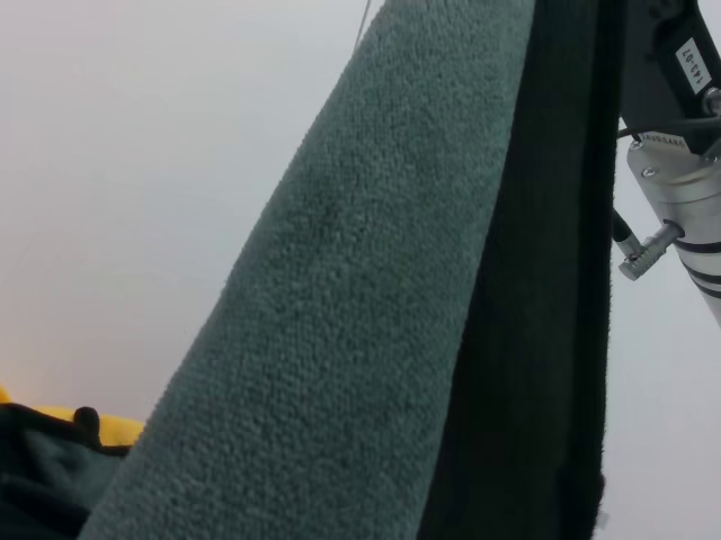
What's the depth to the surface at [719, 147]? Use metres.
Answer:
about 0.219 m
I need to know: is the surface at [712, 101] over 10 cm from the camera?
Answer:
yes
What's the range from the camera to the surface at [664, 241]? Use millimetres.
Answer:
about 255 mm
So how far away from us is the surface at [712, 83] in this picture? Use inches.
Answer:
about 8.3 in
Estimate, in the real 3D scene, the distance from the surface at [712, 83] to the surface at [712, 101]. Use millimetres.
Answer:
about 5 mm
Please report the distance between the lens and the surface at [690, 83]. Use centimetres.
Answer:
about 20.8 cm
